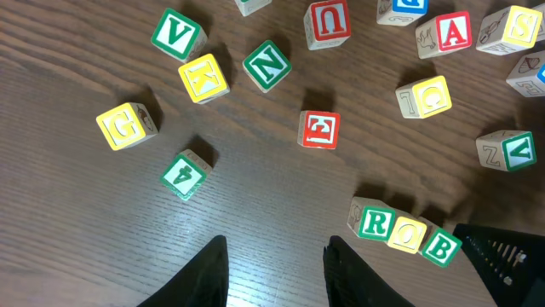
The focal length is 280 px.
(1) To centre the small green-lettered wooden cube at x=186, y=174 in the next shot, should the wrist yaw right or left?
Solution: Left
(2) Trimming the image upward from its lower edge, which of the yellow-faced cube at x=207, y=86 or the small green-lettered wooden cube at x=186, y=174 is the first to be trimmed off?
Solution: The small green-lettered wooden cube
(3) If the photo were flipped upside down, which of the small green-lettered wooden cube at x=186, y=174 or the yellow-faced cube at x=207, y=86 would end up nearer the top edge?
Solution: The small green-lettered wooden cube
